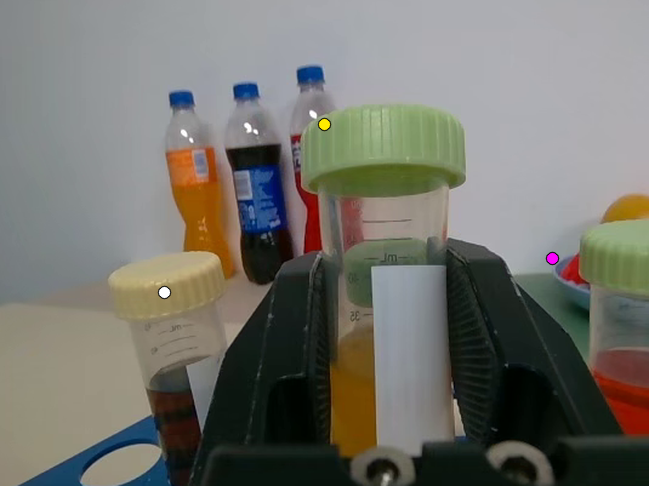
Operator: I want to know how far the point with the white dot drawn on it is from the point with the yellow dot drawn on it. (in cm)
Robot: Best guess: 7.3cm.
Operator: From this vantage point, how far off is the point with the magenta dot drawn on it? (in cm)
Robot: Estimated at 51.5cm.
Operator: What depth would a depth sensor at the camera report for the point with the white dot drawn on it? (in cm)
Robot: Around 13.3cm.
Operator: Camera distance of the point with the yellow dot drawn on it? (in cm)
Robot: About 8.6cm.
